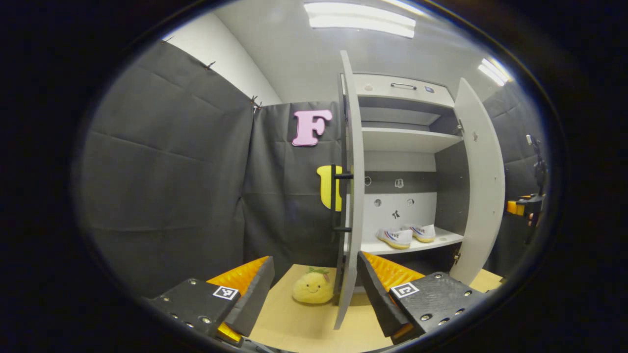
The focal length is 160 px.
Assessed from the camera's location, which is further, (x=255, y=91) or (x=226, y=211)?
(x=255, y=91)

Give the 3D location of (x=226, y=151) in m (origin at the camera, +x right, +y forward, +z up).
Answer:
(-0.147, 0.233, 0.053)

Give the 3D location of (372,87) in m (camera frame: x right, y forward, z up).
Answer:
(0.255, 0.539, 0.453)

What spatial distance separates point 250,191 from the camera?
279 mm

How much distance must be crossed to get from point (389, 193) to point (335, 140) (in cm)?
61.7

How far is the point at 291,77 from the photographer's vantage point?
1.409 feet

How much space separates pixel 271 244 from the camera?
27.9 centimetres

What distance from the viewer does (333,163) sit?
0.283m

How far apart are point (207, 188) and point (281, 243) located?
0.181 m

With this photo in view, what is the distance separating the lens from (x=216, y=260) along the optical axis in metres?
0.194

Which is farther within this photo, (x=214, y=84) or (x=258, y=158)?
(x=258, y=158)

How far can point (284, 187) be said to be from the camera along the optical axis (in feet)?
0.935

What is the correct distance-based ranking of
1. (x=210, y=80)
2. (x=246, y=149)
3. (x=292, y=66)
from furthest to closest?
(x=292, y=66), (x=246, y=149), (x=210, y=80)

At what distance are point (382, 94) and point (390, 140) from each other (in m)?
0.232

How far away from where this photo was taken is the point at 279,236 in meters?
0.281

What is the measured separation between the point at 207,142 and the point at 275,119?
0.494 ft

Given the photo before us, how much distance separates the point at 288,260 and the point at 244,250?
0.096m

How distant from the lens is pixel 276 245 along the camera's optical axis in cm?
28.1

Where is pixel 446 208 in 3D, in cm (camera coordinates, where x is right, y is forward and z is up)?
(67.8, 57.2, -17.0)

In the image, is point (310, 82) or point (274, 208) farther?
point (310, 82)

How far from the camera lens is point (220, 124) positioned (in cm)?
21.3

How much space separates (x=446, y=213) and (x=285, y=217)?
0.793 m

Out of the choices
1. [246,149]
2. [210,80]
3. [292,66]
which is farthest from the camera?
[292,66]
